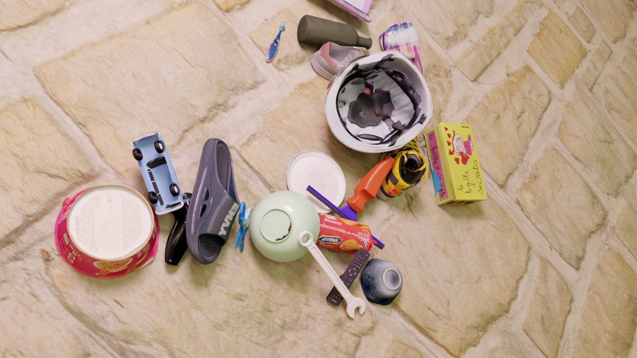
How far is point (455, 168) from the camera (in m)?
1.216
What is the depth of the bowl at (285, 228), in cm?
92.4
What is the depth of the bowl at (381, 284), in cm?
105.4
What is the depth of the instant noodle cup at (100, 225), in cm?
81.3
